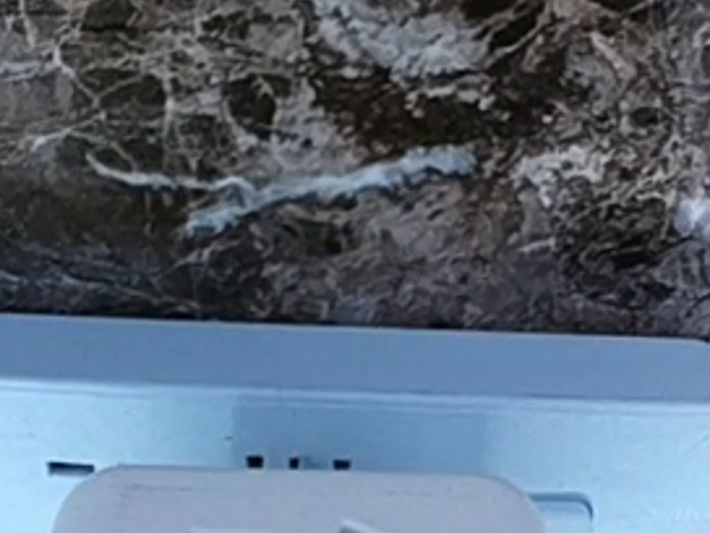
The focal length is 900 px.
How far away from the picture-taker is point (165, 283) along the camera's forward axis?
148 mm

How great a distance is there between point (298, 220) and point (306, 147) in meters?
0.01

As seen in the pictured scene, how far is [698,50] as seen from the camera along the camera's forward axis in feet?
0.43

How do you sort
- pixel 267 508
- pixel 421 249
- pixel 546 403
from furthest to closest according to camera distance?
1. pixel 421 249
2. pixel 546 403
3. pixel 267 508

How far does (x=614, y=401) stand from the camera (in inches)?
4.90

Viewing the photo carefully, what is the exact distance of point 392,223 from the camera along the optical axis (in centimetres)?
14.3

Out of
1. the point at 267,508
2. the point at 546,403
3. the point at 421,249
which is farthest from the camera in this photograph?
the point at 421,249

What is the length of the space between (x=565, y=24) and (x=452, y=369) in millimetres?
55

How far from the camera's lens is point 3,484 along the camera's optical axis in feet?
0.43

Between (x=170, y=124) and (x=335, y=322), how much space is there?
0.140ft

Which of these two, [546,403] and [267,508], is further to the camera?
[546,403]

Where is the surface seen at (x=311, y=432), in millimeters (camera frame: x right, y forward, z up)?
(-6, 125, -23)

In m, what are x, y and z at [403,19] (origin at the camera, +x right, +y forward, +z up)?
(0.007, 0.131, 0.037)

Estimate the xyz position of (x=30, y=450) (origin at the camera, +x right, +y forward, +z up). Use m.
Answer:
(-0.050, 0.128, -0.028)

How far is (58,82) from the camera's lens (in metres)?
0.14

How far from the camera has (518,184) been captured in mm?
140

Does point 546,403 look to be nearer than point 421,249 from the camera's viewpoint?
Yes

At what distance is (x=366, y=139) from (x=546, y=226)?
3.2cm

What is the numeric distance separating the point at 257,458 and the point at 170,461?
1.3cm

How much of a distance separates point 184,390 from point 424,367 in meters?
0.04

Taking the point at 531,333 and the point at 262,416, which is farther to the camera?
the point at 531,333

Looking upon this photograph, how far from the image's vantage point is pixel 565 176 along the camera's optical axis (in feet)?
0.46

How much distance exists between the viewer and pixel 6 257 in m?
0.15
